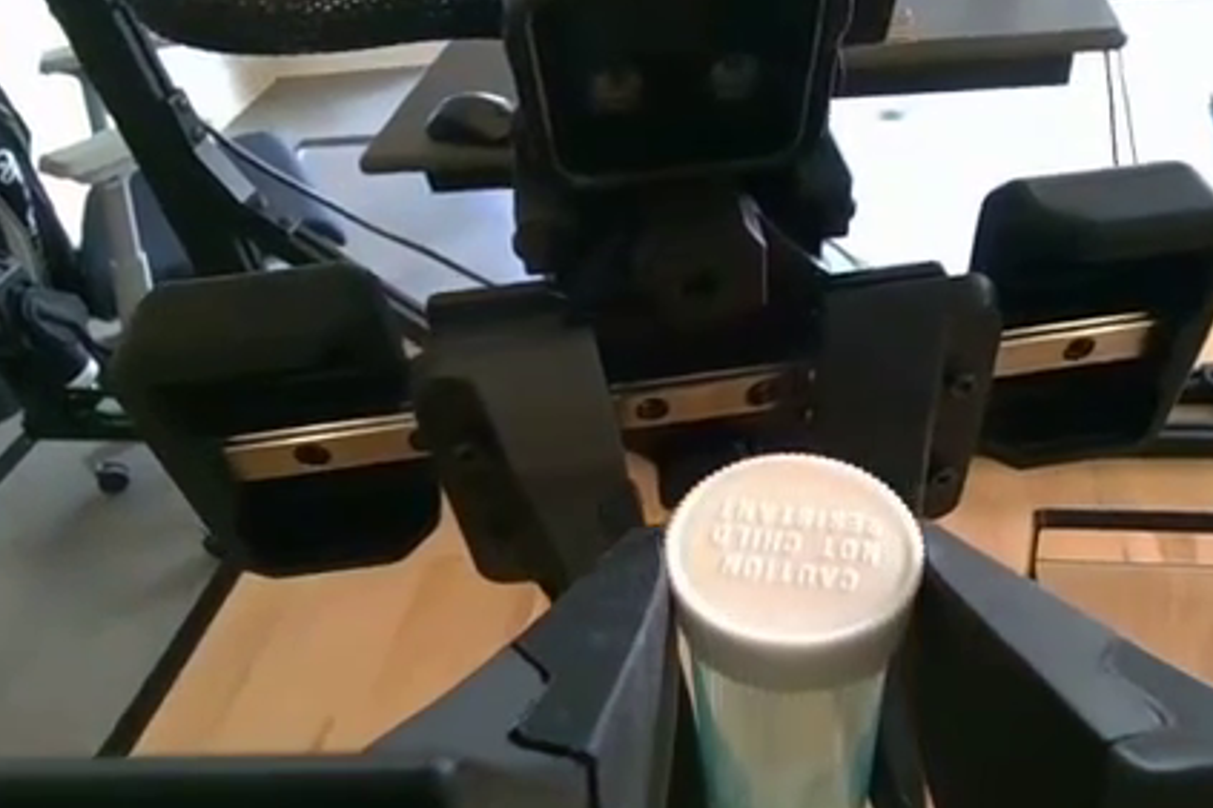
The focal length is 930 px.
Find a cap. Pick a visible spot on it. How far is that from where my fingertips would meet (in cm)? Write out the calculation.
Where the fingertips would meet: pixel (798, 560), depth ≈ 10.9 cm
Cap: pixel (792, 540), depth ≈ 9.4 cm
Ahead = object depth - fingertip depth = 9.4 - 10.9 = -1.5 cm
Right of the fingertips ≈ -0.2 cm
Down from the fingertips ≈ -0.4 cm
Straight-line distance = √(ahead² + right² + down²) = √((-1.5)² + (-0.2)² + (-0.4)²) = 1.6 cm
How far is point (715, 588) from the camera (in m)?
0.09
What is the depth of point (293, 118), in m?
3.45
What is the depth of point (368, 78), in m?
3.66
